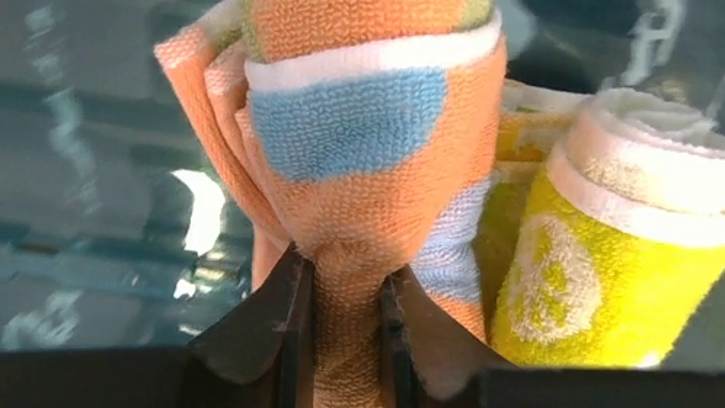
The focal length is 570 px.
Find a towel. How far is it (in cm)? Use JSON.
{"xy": [636, 217], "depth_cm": 11.8}
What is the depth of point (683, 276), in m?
0.12
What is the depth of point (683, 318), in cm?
13.3
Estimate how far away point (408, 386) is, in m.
0.08
